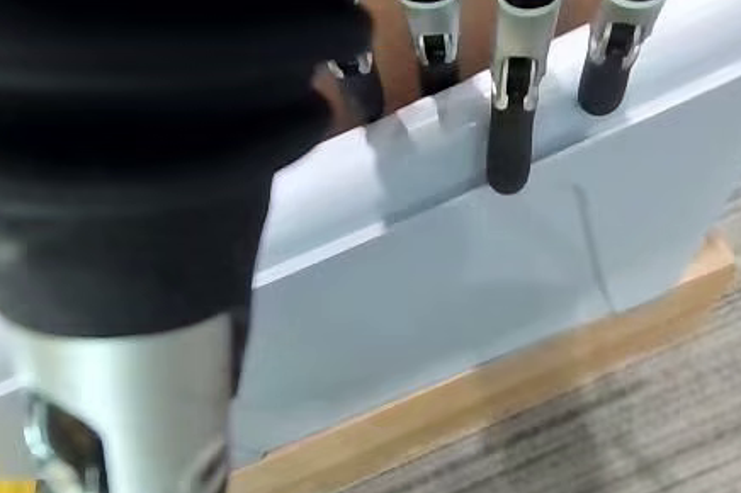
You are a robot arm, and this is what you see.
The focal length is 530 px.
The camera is 62.0 centimetres above the floor.
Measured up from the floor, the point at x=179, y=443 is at 54.1 centimetres.
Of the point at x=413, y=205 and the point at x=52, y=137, the point at x=52, y=137 is higher.
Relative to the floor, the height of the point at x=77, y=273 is 57.2 centimetres.
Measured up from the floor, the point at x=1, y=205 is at 58.2 centimetres.
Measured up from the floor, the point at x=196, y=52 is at 59.6 centimetres.
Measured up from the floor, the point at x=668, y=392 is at 0.0 centimetres.
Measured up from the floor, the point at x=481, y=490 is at 0.0 centimetres.
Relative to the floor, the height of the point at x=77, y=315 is 56.7 centimetres.
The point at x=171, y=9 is 59.8 centimetres above the floor.
